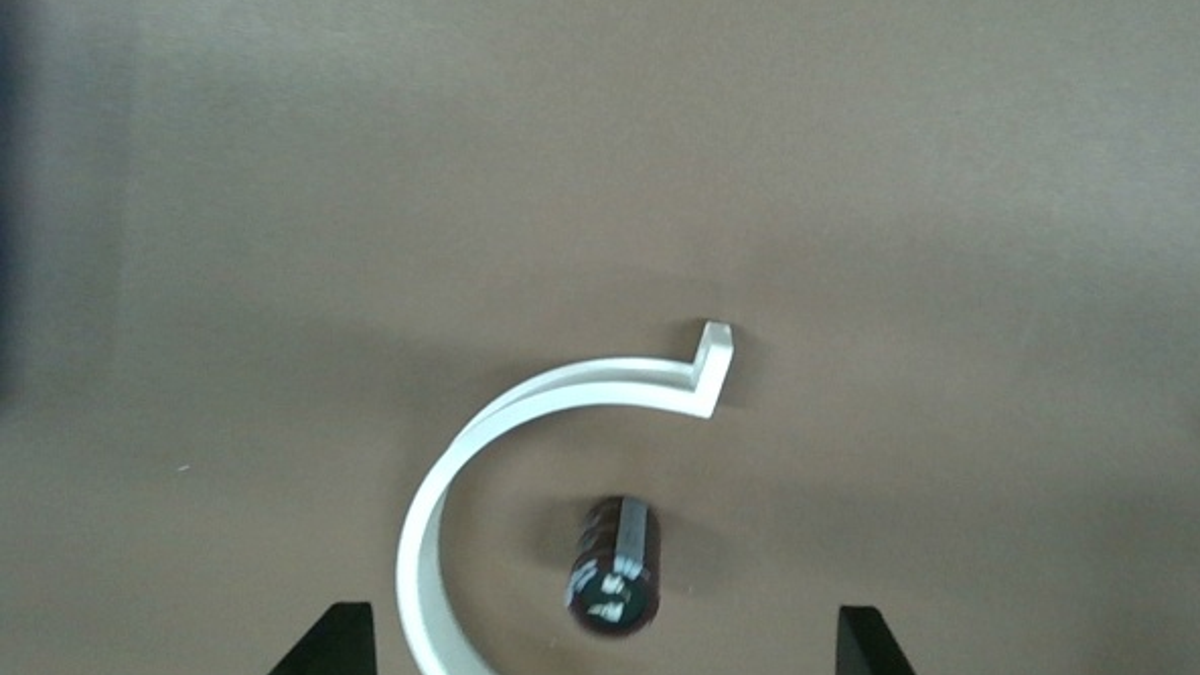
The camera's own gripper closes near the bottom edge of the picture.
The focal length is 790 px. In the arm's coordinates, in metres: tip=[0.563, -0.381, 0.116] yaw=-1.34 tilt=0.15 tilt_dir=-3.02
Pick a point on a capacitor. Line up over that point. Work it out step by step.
Capacitor: pixel (615, 572)
Spot straight below the gripper: (631, 449)
Offset right in the image ≈ -0.004 m
Offset up in the image ≈ -0.024 m
Image right, in the arm's axes = (cos(yaw), sin(yaw)) = (cos(-1.34), sin(-1.34)) = (0.229, -0.973)
Image up, in the arm's axes = (-sin(yaw), cos(yaw)) = (0.973, 0.229)
Move = offset right · image right + offset up · image up = -0.004 · (0.229, -0.973) + (-0.024) · (0.973, 0.229) = (-0.024, -0.002) m
Goal = tip + move = (0.563, -0.381) + (-0.024, -0.002) = (0.539, -0.383) m
Distance to move = √((-0.024)² + (-0.002)²) = 0.024 m
Lined up already (within 0.02 m)? 0.024 ≥ 0.02, so no
